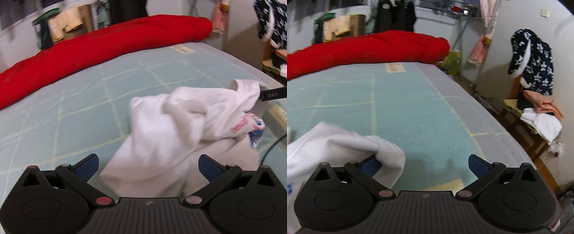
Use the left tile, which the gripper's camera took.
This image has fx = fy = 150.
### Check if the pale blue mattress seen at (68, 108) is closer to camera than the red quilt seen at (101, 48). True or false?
True.

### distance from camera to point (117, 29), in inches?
Approx. 28.4in.

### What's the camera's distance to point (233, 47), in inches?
Approx. 59.9in.

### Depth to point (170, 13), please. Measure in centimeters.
Approx. 218.9cm.

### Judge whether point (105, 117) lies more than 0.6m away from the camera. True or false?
False.

